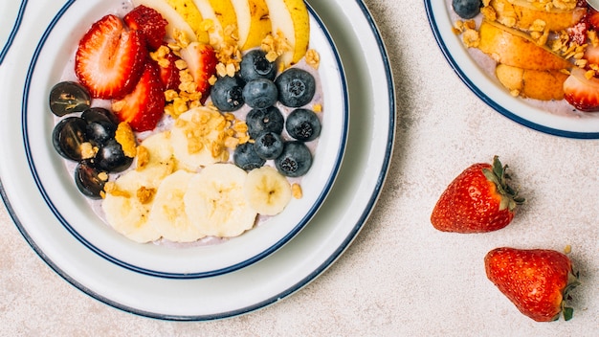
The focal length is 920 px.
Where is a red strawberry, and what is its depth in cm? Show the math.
Position in the image: (476, 200)
Edges: (432, 224), (509, 178)
Size in pixels = √((509 - 432)² + (224 - 178)²) = 90 px
Actual size ≈ 4.1 cm
Distance = focal length × actual size / size in pixels = 920 × 4.1 / 90 = 41.9 cm
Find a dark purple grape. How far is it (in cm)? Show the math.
Position in the image: (70, 138)
Edges: (69, 159), (71, 117)
Size in pixels = √((71 - 69)² + (159 - 117)²) = 42 px
Actual size ≈ 1.9 cm
Distance = focal length × actual size / size in pixels = 920 × 1.9 / 42 = 41.6 cm
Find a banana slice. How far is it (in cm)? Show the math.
Position in the image: (219, 201)
Edges: (207, 167), (232, 235)
Size in pixels = √((232 - 207)² + (235 - 167)²) = 72 px
Actual size ≈ 3.4 cm
Distance = focal length × actual size / size in pixels = 920 × 3.4 / 72 = 43.4 cm
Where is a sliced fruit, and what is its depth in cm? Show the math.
Position in the image: (517, 49)
Edges: (479, 33), (568, 68)
Size in pixels = √((568 - 479)² + (68 - 33)²) = 96 px
Actual size ≈ 4.4 cm
Distance = focal length × actual size / size in pixels = 920 × 4.4 / 96 = 42.2 cm
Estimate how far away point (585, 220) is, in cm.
44.6
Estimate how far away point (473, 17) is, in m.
0.42
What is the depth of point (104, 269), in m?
0.44
